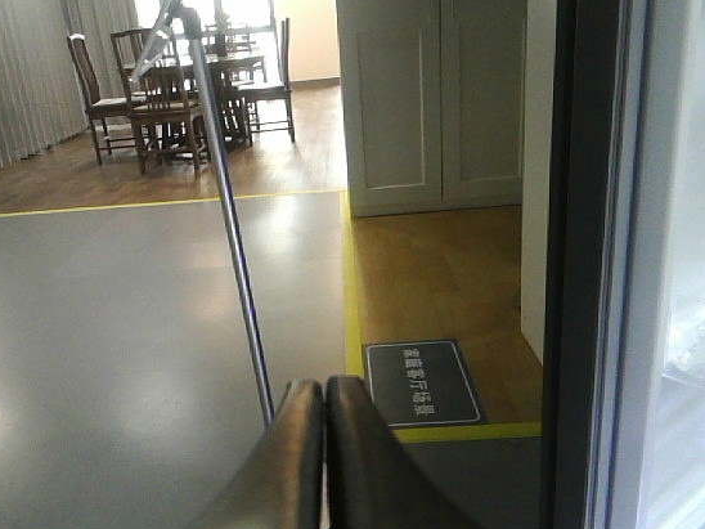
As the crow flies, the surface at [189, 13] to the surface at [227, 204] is 13 inches.
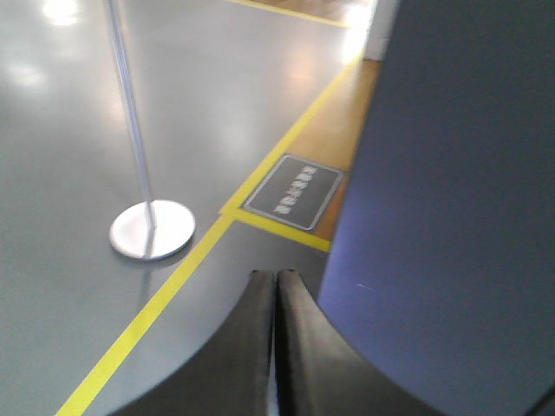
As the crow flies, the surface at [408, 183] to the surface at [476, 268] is 6 inches.
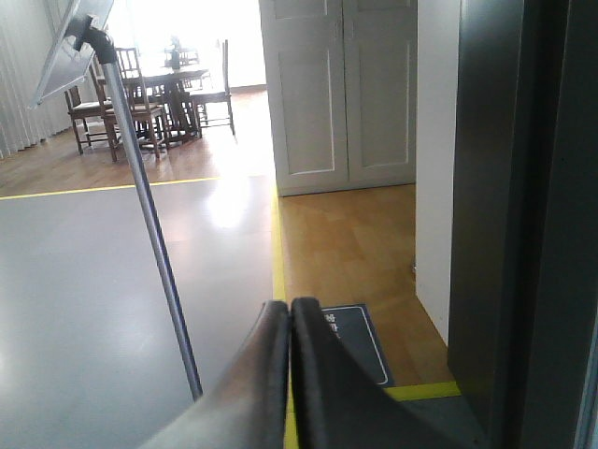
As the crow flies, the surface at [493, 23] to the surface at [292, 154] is 79 inches.
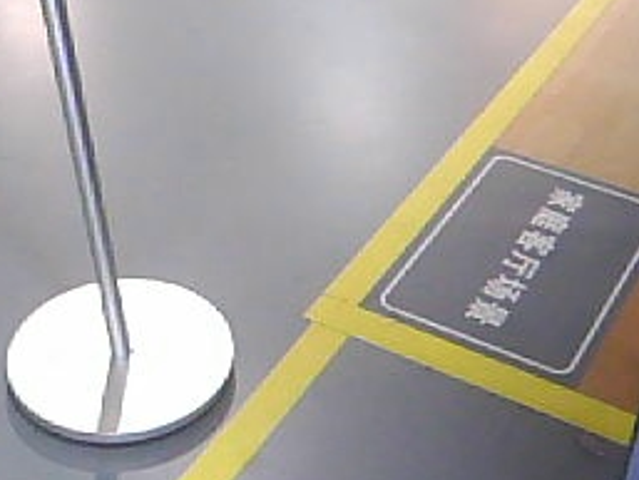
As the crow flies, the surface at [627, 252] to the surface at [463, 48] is 23 inches.
